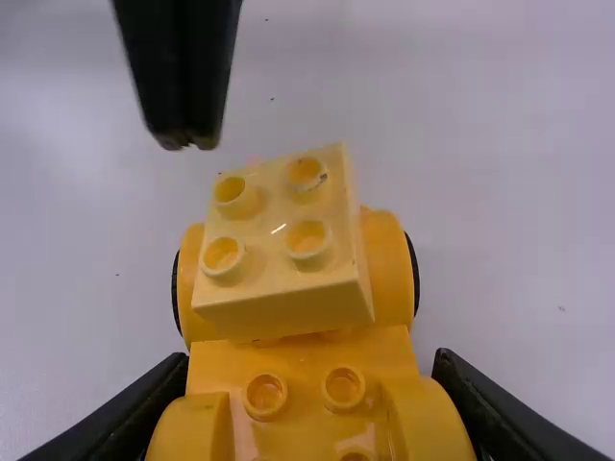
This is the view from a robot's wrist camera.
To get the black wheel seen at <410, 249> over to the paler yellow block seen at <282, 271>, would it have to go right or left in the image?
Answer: left
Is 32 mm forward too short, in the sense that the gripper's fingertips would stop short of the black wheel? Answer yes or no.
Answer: no
